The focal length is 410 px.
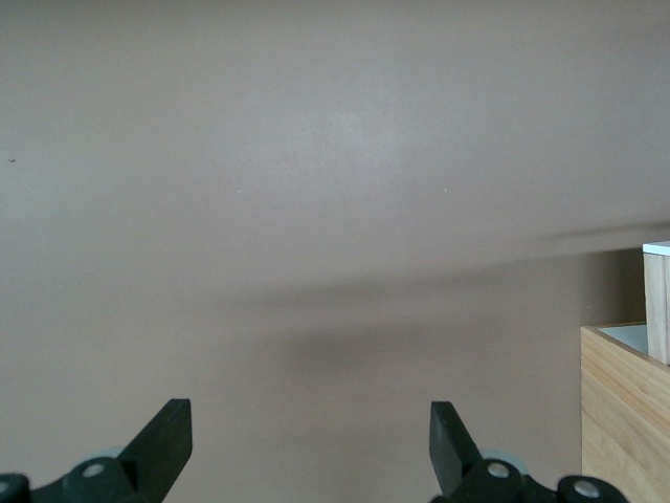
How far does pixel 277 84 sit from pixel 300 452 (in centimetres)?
51.8

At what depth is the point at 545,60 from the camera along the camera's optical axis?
511 mm

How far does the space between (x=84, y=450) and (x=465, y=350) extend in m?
0.585

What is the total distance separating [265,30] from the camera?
20.34 inches

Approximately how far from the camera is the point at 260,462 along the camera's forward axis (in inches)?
23.72

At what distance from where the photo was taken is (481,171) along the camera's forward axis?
533 mm

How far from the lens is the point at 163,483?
128 millimetres

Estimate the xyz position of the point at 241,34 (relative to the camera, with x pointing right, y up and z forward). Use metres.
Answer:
(-0.125, 0.285, 0.518)

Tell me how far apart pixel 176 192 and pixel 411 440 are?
1.589ft

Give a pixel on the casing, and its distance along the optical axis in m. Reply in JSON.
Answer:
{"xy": [623, 408], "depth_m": 0.480}

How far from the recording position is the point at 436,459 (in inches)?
5.56

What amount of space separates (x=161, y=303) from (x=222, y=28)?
377mm

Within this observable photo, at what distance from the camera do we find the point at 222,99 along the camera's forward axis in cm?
53.0

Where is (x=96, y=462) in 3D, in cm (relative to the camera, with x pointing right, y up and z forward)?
(-6.4, -5.5, 10.6)

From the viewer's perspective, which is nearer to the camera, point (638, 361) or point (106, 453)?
point (638, 361)

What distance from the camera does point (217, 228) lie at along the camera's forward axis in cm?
55.4

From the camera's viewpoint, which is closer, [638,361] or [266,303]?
[638,361]
